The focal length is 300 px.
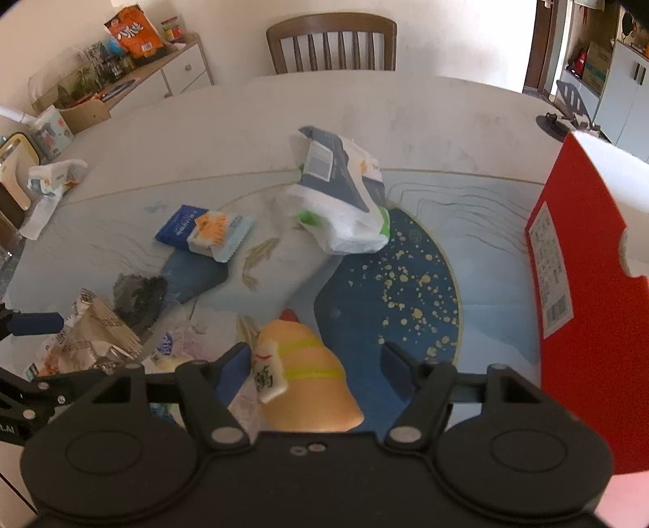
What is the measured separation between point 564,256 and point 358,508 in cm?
20.2

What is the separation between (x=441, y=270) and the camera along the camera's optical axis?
0.216 m

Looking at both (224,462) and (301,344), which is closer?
(224,462)

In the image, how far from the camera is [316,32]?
802mm

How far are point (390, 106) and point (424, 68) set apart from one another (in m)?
0.841

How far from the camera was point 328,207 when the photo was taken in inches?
7.22

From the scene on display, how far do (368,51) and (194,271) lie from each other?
1050mm

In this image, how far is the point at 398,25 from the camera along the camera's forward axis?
0.769 m

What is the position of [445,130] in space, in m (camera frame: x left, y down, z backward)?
(-0.156, -0.180, -0.315)

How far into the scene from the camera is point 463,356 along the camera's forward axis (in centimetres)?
17.9

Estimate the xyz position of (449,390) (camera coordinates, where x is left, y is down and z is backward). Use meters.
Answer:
(-0.036, 0.031, -0.074)

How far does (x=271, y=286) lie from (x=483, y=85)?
0.508 m

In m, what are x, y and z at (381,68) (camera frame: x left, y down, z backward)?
(-0.232, -0.756, -0.882)

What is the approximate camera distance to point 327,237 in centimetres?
21.2

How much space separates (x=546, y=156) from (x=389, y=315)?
1.029 ft

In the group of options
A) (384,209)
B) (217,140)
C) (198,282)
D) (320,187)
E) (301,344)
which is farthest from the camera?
(217,140)

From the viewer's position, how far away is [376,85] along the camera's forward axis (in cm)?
39.5

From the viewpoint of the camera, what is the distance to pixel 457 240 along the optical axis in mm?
228

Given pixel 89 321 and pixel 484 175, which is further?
pixel 484 175

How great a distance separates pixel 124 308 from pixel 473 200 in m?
0.315

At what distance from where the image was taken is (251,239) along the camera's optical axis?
0.253 meters

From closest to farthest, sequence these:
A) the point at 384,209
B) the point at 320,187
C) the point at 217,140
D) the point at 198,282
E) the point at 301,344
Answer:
the point at 301,344
the point at 320,187
the point at 384,209
the point at 198,282
the point at 217,140

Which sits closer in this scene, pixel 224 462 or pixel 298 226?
pixel 224 462
